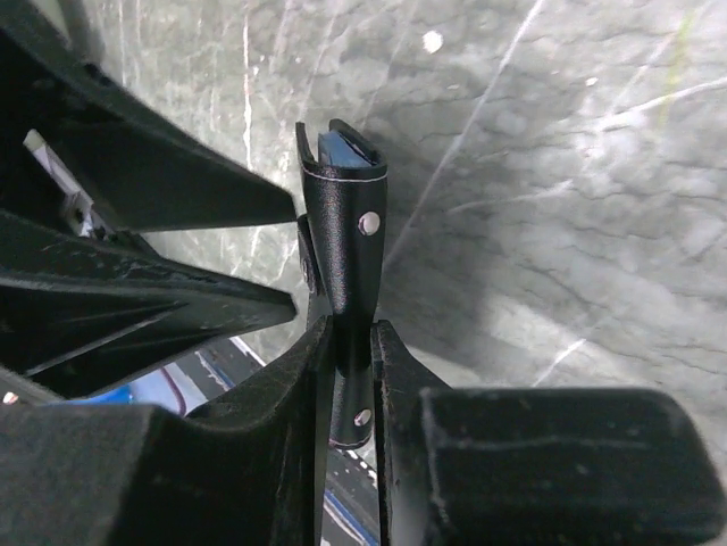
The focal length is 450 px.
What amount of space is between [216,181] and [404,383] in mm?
116

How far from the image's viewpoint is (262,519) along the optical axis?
0.062m

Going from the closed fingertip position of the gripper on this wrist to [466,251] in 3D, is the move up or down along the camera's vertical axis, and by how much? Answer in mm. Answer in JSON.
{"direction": "up", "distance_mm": 23}

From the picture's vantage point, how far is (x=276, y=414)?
69 mm

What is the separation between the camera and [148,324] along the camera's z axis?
14.7 centimetres

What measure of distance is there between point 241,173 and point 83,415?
0.143m

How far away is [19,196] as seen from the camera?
0.463 feet

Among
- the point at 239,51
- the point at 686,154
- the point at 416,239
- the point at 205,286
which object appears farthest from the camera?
the point at 239,51

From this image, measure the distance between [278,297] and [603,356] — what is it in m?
0.107

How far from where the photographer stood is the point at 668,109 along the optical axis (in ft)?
0.357

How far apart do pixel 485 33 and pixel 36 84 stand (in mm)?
135

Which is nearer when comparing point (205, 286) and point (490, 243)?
point (205, 286)

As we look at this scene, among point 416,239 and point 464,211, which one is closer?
point 464,211

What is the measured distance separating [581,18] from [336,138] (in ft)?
0.260

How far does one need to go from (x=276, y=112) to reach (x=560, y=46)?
0.143 metres

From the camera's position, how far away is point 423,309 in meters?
0.191

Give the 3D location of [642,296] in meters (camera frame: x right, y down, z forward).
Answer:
(0.077, 0.008, 0.126)

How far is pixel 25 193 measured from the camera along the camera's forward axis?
0.472ft

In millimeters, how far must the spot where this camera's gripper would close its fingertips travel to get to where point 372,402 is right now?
30

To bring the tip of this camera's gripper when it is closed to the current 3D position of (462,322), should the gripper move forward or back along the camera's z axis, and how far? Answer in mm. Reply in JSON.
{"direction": "forward", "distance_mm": 28}

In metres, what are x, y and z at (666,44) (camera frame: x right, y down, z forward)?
(0.070, -0.054, 0.105)

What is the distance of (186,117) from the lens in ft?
0.968

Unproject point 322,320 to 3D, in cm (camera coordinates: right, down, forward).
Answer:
(-1.6, 1.6, 14.0)

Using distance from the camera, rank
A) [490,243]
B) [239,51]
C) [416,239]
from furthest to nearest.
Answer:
[239,51], [416,239], [490,243]

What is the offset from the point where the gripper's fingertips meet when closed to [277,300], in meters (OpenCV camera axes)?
(-0.028, -0.006, 0.000)

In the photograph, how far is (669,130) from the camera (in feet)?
0.361

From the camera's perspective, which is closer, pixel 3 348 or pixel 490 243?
pixel 3 348
